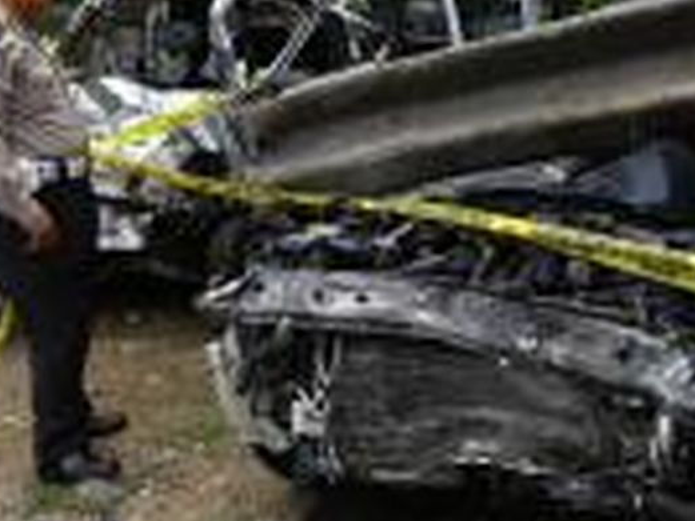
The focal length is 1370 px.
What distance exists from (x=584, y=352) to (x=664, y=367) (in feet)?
0.66

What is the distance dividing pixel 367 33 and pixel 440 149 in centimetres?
350

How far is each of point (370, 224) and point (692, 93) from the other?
42.1 inches

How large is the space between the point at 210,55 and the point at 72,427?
303 cm

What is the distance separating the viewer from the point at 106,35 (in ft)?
24.9

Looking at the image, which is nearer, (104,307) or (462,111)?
(462,111)

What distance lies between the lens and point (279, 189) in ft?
12.8

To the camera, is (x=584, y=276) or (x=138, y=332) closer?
(x=584, y=276)

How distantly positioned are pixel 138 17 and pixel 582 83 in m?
4.78

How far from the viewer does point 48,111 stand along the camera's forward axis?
446cm

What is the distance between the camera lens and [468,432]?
10.7 feet

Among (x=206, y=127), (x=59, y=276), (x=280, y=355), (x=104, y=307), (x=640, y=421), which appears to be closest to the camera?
(x=640, y=421)

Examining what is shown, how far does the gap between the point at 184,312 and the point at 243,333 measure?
3.27m

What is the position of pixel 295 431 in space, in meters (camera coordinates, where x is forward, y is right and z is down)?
(3.62, -0.13, 0.45)

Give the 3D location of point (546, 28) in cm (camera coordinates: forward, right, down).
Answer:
(320, 47, -55)

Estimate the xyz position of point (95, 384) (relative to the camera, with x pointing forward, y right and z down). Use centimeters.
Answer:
(589, -105, 52)

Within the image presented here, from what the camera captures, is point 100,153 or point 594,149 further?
point 100,153

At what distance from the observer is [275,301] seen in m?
3.53

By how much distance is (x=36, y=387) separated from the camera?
4658 mm

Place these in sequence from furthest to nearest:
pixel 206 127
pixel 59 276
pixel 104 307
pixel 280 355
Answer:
pixel 104 307 > pixel 206 127 > pixel 59 276 > pixel 280 355

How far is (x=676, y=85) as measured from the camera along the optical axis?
9.85 feet

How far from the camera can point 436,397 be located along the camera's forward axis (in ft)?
10.8

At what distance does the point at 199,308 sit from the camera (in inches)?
151
